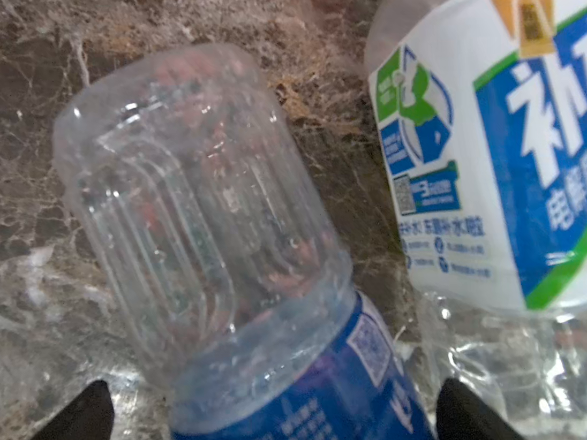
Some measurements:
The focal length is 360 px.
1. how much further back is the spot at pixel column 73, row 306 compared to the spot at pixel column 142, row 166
2.1 in
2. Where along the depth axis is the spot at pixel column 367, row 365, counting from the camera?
3.3 in
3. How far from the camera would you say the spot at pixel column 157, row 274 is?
3.0 in
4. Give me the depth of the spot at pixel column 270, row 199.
3.2 in
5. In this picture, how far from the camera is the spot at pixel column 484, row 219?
3.5 in
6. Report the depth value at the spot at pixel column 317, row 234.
3.5 in
